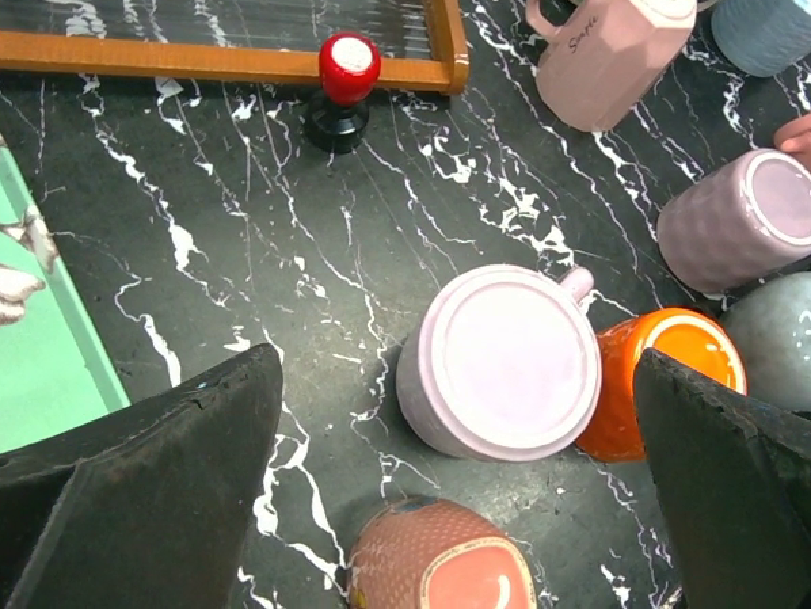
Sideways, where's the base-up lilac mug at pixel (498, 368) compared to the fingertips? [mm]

19 mm right

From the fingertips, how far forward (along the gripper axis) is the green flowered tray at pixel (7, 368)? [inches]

Approx. 3 in

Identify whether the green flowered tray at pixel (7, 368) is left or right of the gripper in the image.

Left

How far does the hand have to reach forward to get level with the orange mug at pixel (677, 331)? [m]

Approx. 0.11 m

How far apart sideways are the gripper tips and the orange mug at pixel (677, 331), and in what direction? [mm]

124 mm right

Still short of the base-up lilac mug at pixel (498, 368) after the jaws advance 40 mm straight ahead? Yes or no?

Yes

